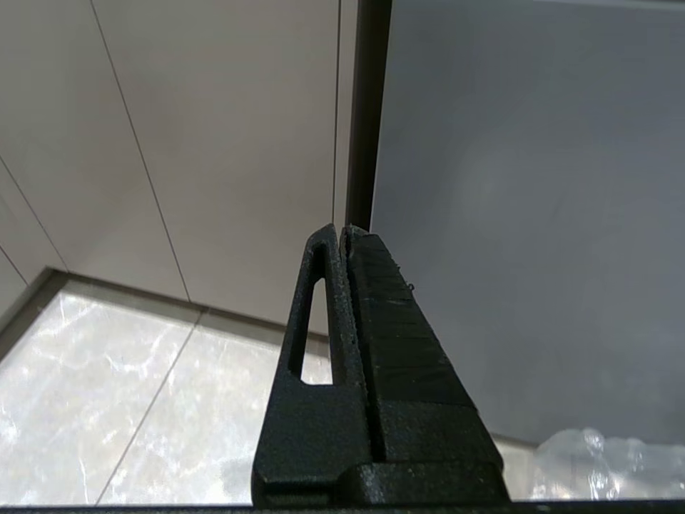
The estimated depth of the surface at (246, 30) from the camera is 51.2 cm.
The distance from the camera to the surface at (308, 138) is 60.7 cm.
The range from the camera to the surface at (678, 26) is 36.4 cm.
